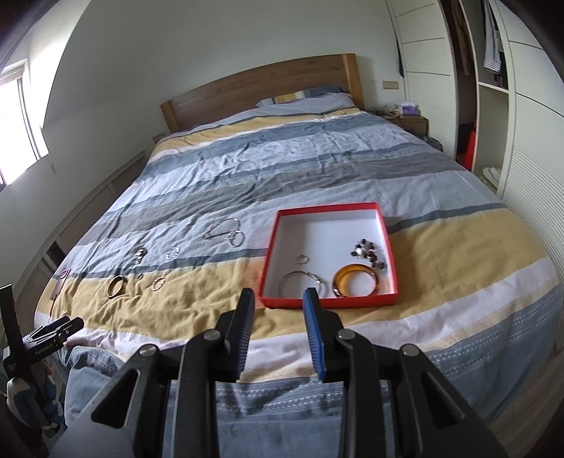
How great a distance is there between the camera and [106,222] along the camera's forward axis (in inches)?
31.19

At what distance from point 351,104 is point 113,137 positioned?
7.063 ft

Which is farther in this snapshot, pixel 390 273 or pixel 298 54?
pixel 298 54

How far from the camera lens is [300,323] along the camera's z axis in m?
0.295

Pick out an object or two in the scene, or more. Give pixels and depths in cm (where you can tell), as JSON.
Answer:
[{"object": "silver hoop", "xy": [300, 282]}, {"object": "nightstand", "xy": [409, 122], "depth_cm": 135.8}, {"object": "gold bangle", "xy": [117, 284]}, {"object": "wooden headboard", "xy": [261, 85], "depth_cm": 153.6}, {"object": "red box", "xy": [271, 243], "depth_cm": 39.7}, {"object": "amber bangle", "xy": [356, 284]}]

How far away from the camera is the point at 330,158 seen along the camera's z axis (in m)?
0.703

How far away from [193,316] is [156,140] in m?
2.277

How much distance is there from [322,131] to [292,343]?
1027 millimetres

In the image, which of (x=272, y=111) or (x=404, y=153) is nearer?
(x=404, y=153)

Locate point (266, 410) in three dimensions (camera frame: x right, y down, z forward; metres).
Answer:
(-0.016, 0.218, 0.207)

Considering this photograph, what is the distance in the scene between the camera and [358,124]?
1009mm

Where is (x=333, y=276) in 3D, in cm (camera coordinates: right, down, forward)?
(9.1, 6.5, 34.9)

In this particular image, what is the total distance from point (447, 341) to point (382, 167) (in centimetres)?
52.0

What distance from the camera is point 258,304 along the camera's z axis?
0.337 metres

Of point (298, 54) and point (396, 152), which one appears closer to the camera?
point (396, 152)

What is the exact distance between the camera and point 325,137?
2.962 ft

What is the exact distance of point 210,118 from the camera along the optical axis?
1.725 m

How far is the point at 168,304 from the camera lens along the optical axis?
0.356 meters
